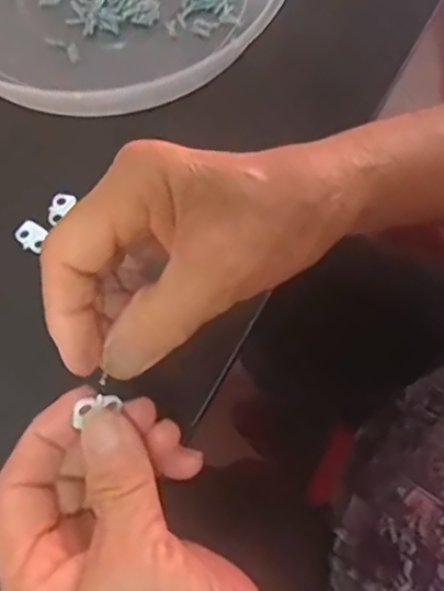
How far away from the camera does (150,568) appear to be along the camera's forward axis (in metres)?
0.204

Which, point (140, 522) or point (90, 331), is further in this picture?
point (90, 331)

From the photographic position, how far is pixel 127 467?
226 mm

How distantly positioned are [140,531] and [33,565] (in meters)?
0.035

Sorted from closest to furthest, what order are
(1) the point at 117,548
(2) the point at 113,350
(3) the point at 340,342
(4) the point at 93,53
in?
(1) the point at 117,548
(2) the point at 113,350
(4) the point at 93,53
(3) the point at 340,342

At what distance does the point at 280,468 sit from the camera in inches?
24.84

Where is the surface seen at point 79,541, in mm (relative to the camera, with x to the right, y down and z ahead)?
(-49, 85, 226)

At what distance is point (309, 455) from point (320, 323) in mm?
130

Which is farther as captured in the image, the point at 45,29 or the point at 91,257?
the point at 45,29

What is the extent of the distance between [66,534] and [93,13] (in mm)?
301

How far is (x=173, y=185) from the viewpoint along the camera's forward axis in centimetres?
20.9

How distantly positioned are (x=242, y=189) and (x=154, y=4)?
22.8cm

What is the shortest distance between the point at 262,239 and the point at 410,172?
6.8cm

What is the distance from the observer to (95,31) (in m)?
0.379

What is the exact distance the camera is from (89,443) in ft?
0.755

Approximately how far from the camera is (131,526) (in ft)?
0.690

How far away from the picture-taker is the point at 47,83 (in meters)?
0.368

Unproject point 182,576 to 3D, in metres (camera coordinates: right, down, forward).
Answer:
(-0.012, 0.088, 0.207)

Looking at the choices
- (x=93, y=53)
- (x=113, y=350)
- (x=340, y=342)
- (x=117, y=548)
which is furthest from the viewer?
(x=340, y=342)

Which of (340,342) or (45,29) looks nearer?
(45,29)

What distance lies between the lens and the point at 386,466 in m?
0.407

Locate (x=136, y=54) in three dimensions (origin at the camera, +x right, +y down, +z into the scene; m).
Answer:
(-0.051, -0.146, 0.376)
